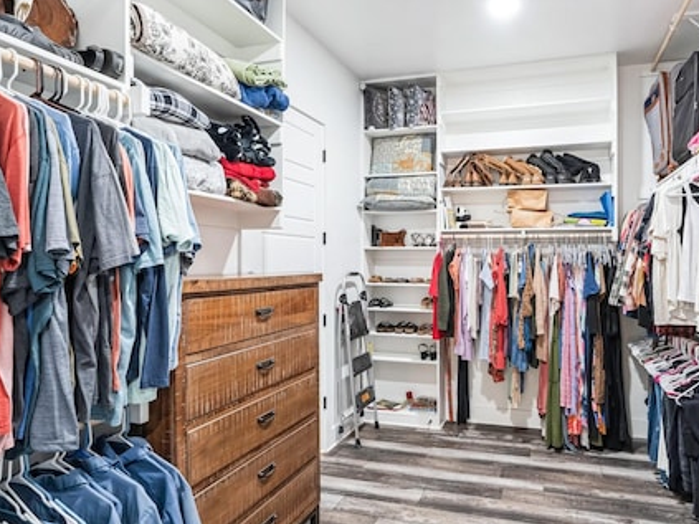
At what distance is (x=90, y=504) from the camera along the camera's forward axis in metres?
1.36

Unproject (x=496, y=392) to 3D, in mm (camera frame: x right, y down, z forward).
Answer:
(1196, 1055, 3957)

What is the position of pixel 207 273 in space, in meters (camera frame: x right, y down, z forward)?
(-0.64, 0.06, 2.43)

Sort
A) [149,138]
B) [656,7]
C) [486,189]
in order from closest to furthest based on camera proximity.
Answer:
[149,138]
[656,7]
[486,189]

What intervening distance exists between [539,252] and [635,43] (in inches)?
60.5

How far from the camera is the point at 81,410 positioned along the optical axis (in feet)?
4.15

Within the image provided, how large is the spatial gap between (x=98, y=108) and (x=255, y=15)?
113 centimetres

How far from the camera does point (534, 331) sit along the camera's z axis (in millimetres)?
3500

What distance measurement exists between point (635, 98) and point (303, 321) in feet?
10.1

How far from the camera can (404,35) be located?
10.8 feet

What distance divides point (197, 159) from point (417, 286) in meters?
2.54

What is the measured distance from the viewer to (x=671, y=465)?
2521 mm

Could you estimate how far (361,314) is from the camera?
3817 mm

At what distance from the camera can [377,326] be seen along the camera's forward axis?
4.25m

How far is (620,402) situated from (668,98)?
203cm

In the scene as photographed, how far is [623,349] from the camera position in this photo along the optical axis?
361 centimetres

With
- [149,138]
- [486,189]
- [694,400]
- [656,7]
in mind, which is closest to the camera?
[149,138]

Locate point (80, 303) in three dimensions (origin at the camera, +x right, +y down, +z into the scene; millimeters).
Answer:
(-620, 98, 1263)

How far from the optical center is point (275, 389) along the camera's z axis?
2059mm

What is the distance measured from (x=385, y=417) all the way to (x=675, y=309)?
2510 mm

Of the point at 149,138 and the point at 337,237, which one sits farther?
the point at 337,237

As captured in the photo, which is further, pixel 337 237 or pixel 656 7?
pixel 337 237
